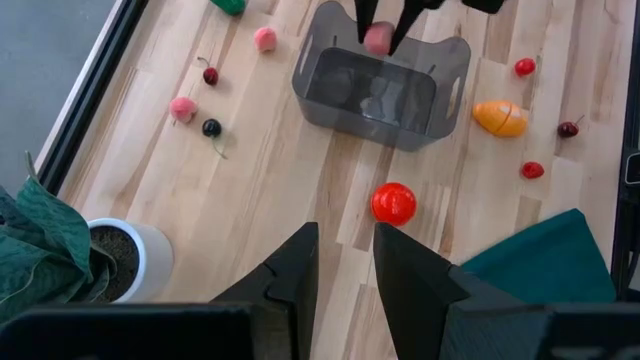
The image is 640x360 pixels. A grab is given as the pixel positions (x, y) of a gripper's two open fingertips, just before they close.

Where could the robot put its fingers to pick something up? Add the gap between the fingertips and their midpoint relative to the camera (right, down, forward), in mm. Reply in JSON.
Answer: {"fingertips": [[355, 145], [368, 109]], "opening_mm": 50, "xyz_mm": [49, -69, 401]}

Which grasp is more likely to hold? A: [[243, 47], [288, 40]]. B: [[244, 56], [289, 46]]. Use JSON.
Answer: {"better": "A", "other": "slips"}

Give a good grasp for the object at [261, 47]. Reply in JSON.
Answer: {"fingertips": [[241, 51], [289, 31]]}

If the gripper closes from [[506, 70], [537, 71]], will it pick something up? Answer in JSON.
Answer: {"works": true}

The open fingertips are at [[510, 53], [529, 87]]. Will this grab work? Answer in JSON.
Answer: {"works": true}

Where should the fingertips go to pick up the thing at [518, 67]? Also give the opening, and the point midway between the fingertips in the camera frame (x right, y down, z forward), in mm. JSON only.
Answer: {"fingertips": [[510, 59], [532, 80]], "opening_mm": 45, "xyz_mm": [296, -169, 477]}

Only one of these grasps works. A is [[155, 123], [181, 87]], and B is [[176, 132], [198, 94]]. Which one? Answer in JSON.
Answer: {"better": "B", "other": "slips"}

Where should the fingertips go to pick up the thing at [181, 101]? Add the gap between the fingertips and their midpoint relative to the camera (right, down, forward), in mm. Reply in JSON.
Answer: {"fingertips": [[168, 123], [200, 99]], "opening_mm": 53, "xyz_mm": [-186, -97, 438]}

